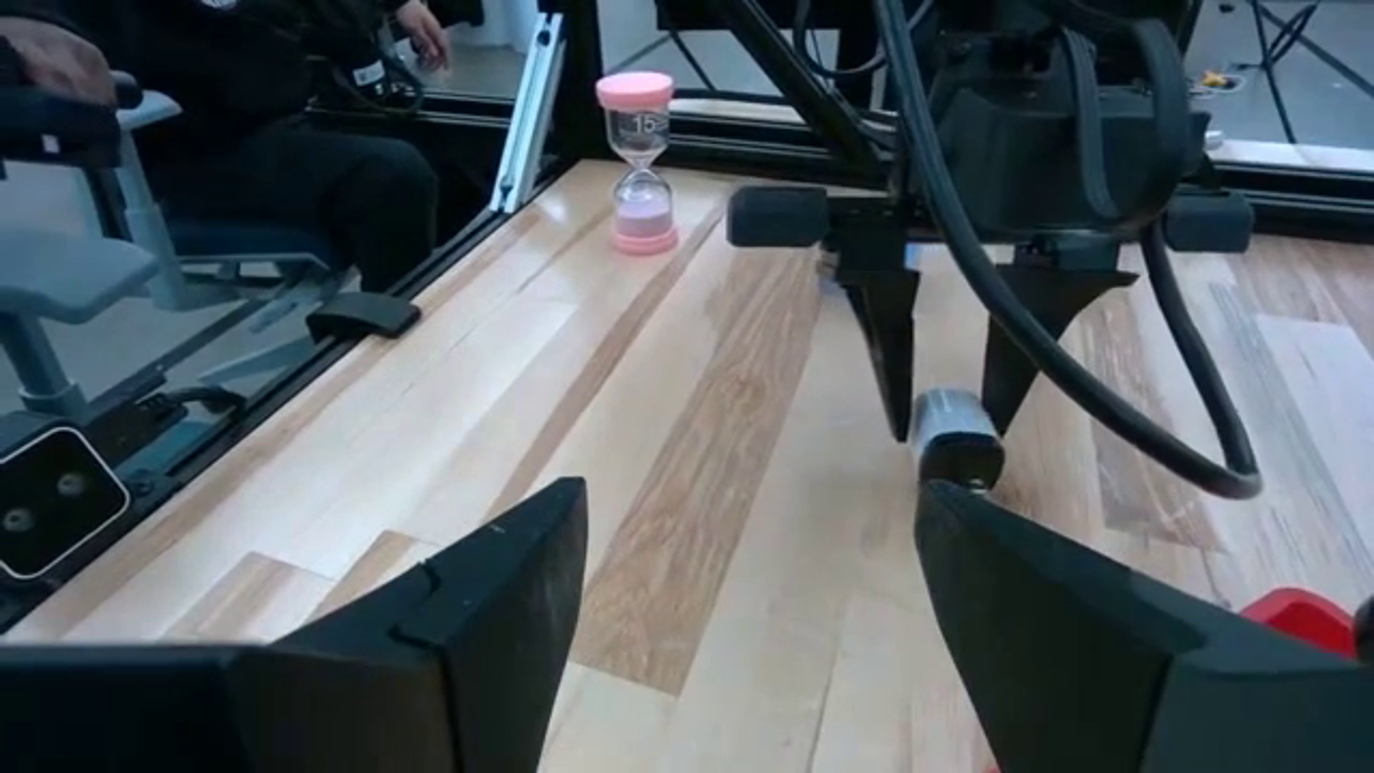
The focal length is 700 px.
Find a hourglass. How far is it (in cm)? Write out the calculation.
Position in the image: (632, 93)
Opposite edges: (635, 73), (640, 253)
Apparent span = √((640 - 635)² + (253 - 73)²) = 180 px
Real span ≈ 10.4 cm
Distance from the camera = focal length × real span / apparent span = 700 × 10.4 / 180 = 40.4 cm
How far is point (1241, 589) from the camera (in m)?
0.242
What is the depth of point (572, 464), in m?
0.300
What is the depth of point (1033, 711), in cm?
7.6
